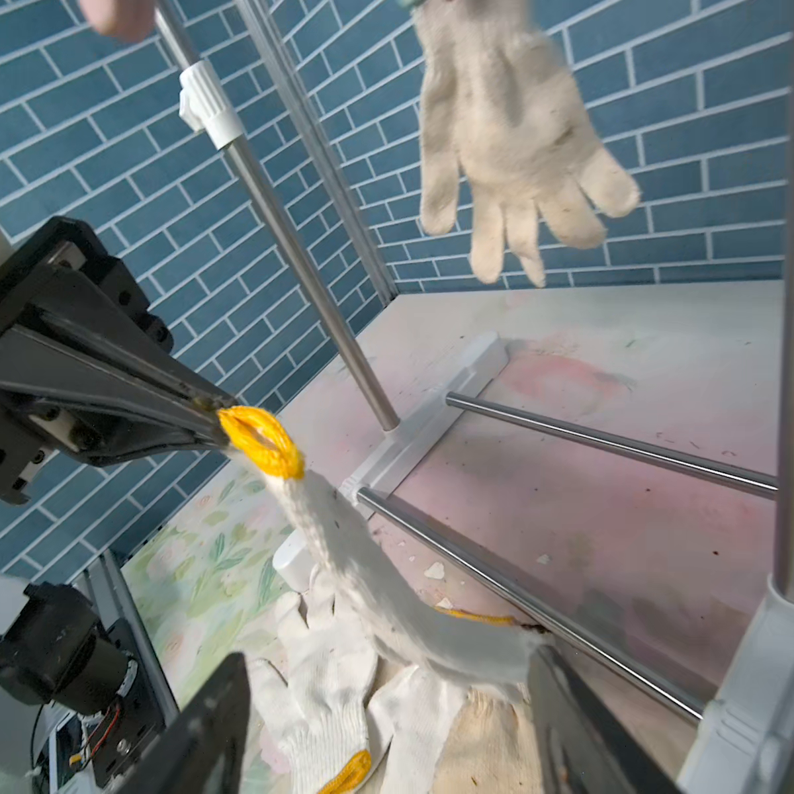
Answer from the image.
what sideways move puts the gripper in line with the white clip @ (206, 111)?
Looks like 13.7 cm left.
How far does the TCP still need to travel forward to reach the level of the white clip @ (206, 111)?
Around 34.5 cm to go.
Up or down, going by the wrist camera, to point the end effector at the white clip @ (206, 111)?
It has to go up to point at the white clip @ (206, 111).
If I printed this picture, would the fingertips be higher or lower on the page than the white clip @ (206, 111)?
In the picture, the fingertips appear lower than the white clip @ (206, 111).
